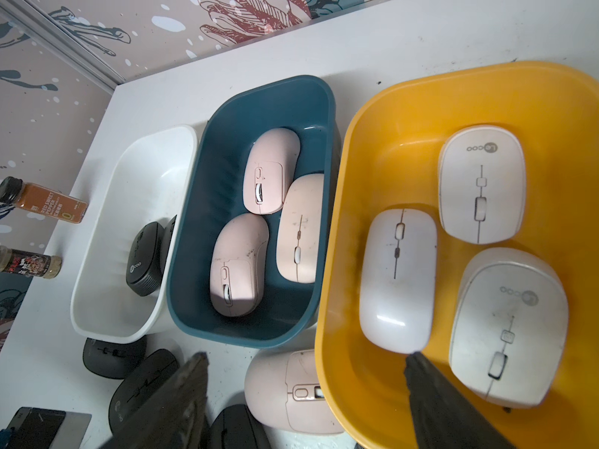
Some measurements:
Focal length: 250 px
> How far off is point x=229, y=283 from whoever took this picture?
0.260 metres
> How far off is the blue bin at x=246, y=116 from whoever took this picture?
0.307 metres
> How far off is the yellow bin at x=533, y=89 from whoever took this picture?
0.173 metres
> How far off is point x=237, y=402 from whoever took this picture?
0.256 metres
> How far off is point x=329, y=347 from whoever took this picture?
0.180 metres
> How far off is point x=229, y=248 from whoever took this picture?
0.268 metres
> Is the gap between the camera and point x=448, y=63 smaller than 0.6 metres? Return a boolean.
true
